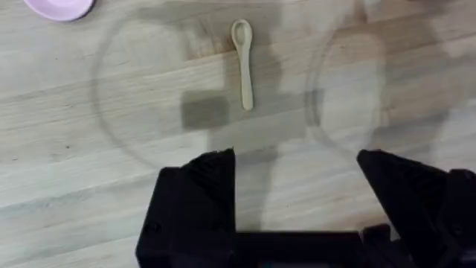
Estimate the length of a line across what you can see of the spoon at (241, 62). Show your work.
Physical size ≈ 10.7 cm
Edge pixels: (241, 19), (242, 106)
Size in the image = √((242 - 241)² + (106 - 19)²) = 87 px
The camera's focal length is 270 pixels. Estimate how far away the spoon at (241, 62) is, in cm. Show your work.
Distance from the camera = focal length × physical size / size in the image = 270 × 10.7 / 87 = 33.2 cm
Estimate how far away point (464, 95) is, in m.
0.400
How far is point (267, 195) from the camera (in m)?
0.405
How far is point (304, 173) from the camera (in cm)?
40.4
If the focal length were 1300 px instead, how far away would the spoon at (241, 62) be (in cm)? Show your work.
Distance from the camera = focal length × physical size / size in the image = 1300 × 10.7 / 87 = 159.9 cm
